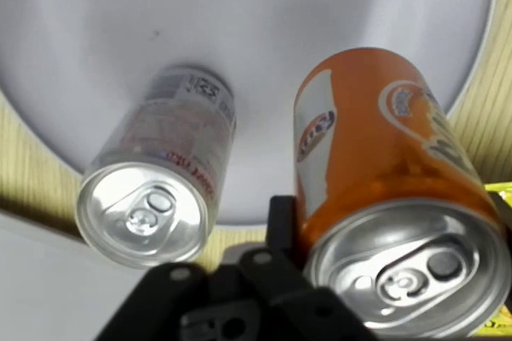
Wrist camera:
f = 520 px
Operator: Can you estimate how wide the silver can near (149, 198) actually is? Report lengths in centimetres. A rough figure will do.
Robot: 5
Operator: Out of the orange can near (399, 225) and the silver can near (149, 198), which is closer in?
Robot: orange can
